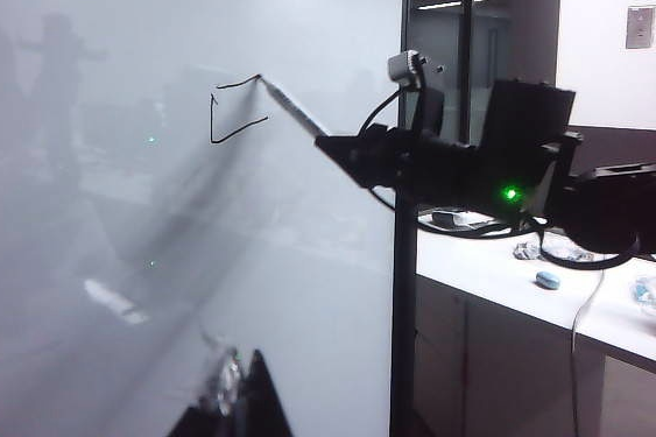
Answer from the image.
Could you work out how far sideways the hand has to go to line up with the whiteboard seen at x=90, y=238 in inches? A rough figure will do. Return JSON. Use signs: + is right.
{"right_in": -7}
Moving forward 30 inches along where it's aimed, does the hand stay short of the whiteboard seen at x=90, y=238? Return JSON.
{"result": false}
